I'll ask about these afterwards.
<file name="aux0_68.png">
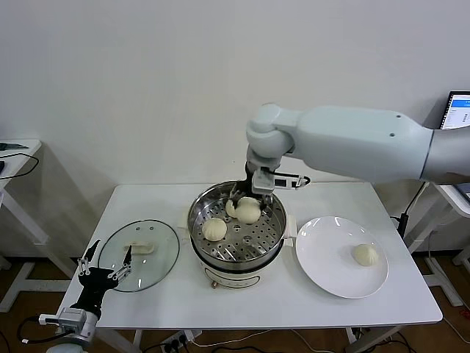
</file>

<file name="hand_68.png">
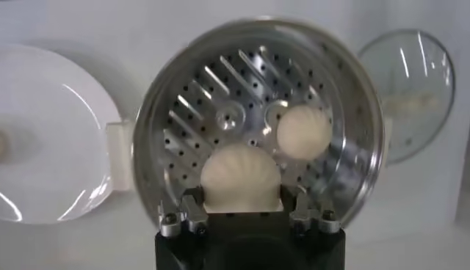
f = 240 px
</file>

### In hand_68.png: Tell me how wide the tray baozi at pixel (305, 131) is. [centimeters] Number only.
7.2

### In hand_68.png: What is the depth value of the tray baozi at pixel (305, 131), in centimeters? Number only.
31.1

